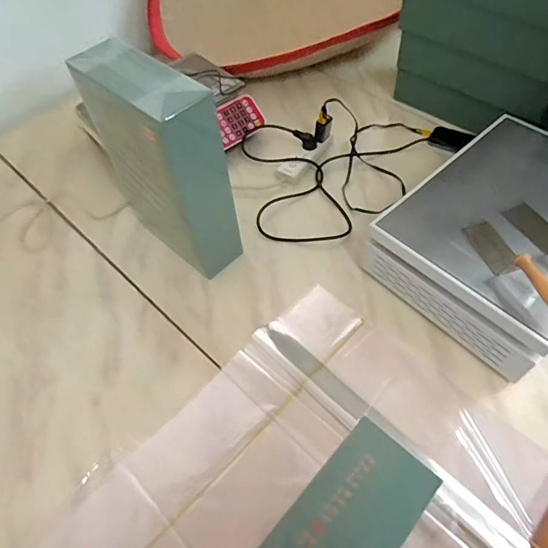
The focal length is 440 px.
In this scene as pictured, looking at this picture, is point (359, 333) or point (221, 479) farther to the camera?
point (359, 333)

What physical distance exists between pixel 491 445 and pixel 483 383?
9.2 centimetres

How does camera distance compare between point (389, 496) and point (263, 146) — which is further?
point (263, 146)

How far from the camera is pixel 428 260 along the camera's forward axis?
26.51 inches

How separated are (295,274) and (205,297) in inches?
6.98

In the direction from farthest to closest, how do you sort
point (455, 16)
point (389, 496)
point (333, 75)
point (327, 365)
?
point (333, 75) > point (455, 16) > point (327, 365) > point (389, 496)

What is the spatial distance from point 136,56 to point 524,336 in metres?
0.678

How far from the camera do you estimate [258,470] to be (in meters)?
0.646

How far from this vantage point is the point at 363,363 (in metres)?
0.712

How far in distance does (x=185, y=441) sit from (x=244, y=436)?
90mm

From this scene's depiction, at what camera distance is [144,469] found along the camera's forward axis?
2.105ft

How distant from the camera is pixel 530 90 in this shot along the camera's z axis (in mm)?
887

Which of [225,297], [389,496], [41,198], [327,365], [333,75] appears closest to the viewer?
[389,496]

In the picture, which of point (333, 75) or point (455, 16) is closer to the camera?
point (455, 16)

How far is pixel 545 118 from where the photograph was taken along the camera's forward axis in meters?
0.883

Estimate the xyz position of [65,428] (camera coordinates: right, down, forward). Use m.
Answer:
(-0.331, 0.245, 0.691)

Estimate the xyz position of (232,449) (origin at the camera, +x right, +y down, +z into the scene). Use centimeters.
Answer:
(-6.2, 26.7, 66.1)

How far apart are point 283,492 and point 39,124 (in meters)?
1.169

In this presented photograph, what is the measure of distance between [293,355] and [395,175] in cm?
49.0

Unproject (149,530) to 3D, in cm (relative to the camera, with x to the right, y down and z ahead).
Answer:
(-17.1, 35.4, 60.0)

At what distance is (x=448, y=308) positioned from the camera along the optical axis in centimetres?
69.6

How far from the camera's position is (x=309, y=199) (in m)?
0.946

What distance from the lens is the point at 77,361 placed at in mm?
760
